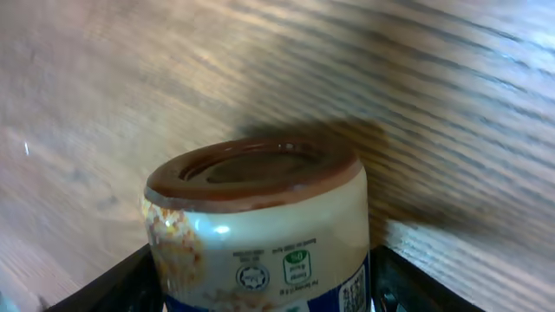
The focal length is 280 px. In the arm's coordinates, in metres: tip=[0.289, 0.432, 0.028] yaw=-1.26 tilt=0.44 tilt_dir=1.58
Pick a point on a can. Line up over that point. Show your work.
Can: pixel (259, 226)
Where the gripper would land: (307, 212)
Gap right in the picture ≈ 0.008 m (measured parallel to the ground, though from here the point appears left of the landing spot)
Gap up in the picture ≈ 0.028 m (measured parallel to the ground, though from here the point appears below the landing spot)
Picture right, in the arm's axes = (cos(yaw), sin(yaw)) = (cos(-1.26), sin(-1.26)) = (0.306, -0.952)
Picture up, in the arm's axes = (-sin(yaw), cos(yaw)) = (0.952, 0.306)
Move = gap right * picture right + gap up * picture up = 0.008 * (0.306, -0.952) + 0.028 * (0.952, 0.306) = (0.029, 0.001) m
Goal = tip + move = (0.289, 0.432) + (0.029, 0.001) = (0.318, 0.433) m
Distance to move = sqrt(0.029^2 + 0.001^2) = 0.029 m
Lined up before the move (within 0.02 m)? 0.029 >= 0.02, so no
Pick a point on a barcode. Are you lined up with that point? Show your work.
Barcode: pixel (355, 286)
Where the gripper would land: (307, 212)
Gap right in the picture ≈ 0.028 m
Gap up in the picture ≈ 0.006 m (measured parallel to the ground, though from here the point appears below the landing spot)
Picture right, in the arm's axes = (cos(yaw), sin(yaw)) = (cos(-1.26), sin(-1.26)) = (0.306, -0.952)
Picture up, in the arm's axes = (-sin(yaw), cos(yaw)) = (0.952, 0.306)
Move = gap right * picture right + gap up * picture up = 0.028 * (0.306, -0.952) + 0.006 * (0.952, 0.306) = (0.014, -0.025) m
Goal = tip + move = (0.289, 0.432) + (0.014, -0.025) = (0.303, 0.407) m
Distance to move = sqrt(0.014^2 + (-0.025)^2) = 0.029 m
Lined up (within 0.02 m)? 0.029 >= 0.02, so no
